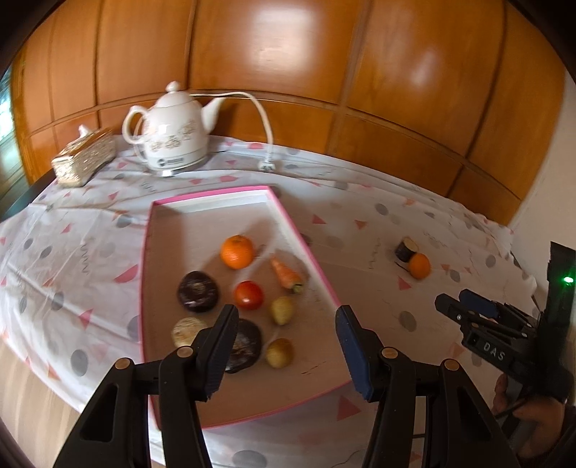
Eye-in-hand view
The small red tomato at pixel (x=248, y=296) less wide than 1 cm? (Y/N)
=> N
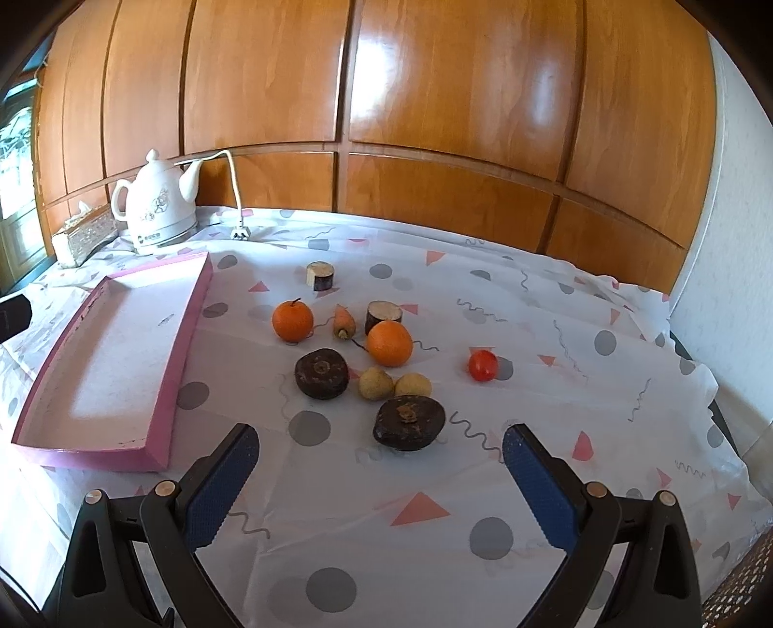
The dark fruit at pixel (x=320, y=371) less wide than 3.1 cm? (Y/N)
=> N
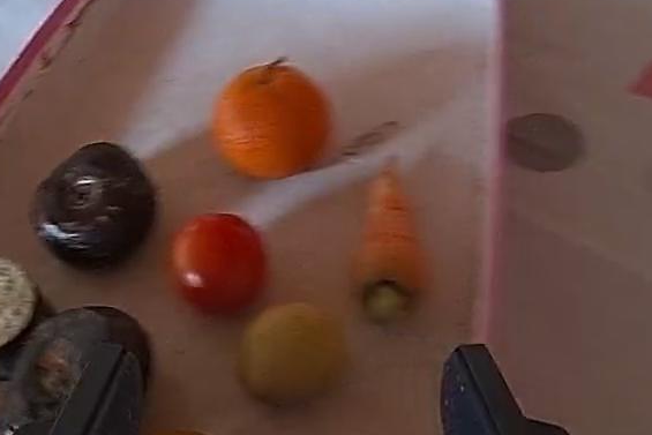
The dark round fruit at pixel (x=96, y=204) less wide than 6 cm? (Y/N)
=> Y
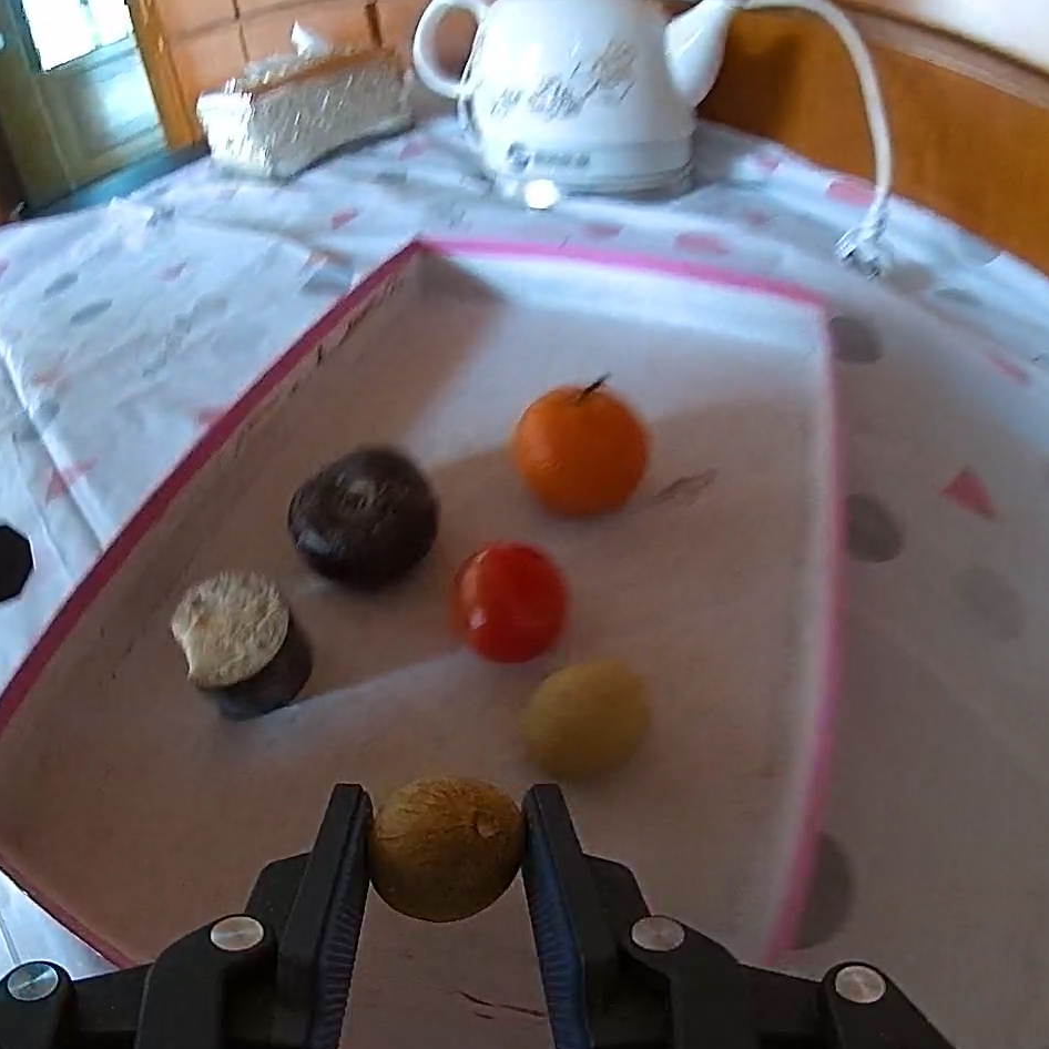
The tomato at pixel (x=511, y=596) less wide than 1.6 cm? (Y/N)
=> N
